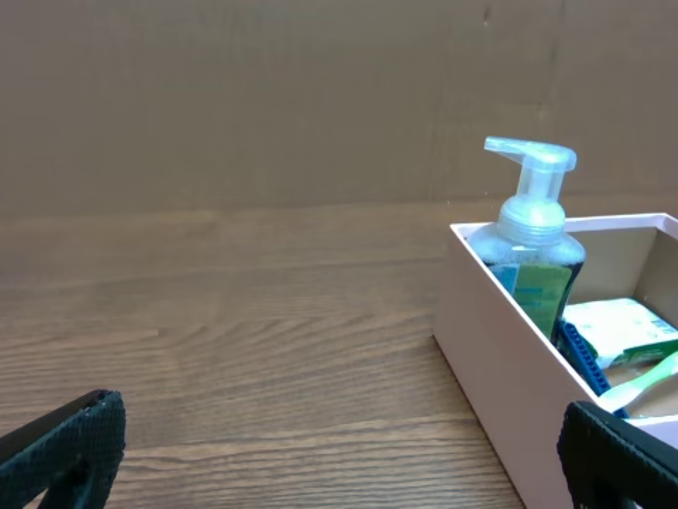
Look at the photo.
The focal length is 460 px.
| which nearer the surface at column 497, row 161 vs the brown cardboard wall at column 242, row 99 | brown cardboard wall at column 242, row 99 |
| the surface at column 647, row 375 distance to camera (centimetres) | 31.3 |
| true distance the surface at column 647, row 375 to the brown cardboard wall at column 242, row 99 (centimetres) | 48.3 |
